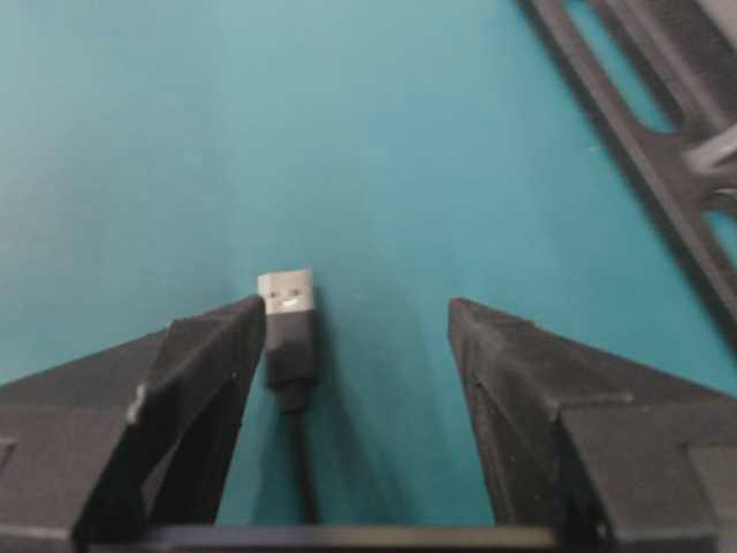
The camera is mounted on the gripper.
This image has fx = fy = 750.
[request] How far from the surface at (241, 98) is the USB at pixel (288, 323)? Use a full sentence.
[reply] The real-world distance between the USB at pixel (288, 323) and the surface at (241, 98) is approximately 82mm.
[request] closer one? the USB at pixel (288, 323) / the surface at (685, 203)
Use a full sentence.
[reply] Depth-wise, of the USB at pixel (288, 323) and the surface at (685, 203), the nearer is the USB at pixel (288, 323).
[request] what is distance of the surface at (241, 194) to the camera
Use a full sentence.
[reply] In camera coordinates, the surface at (241, 194) has a depth of 204mm.
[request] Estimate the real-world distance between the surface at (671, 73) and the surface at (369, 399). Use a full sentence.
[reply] In the real scene, the surface at (671, 73) and the surface at (369, 399) are separated by 145mm, point to point.
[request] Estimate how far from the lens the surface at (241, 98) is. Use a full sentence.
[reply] The distance from the camera to the surface at (241, 98) is 223mm.
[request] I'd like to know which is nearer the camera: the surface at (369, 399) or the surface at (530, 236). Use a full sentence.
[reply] Looking at the surface at (369, 399) and the surface at (530, 236), the camera sits closer to the surface at (369, 399).
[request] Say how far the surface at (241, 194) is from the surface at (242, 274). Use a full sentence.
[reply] Taking depth into account, the surface at (241, 194) and the surface at (242, 274) are 26mm apart.
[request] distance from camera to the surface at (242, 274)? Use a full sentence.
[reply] In camera coordinates, the surface at (242, 274) has a depth of 190mm.
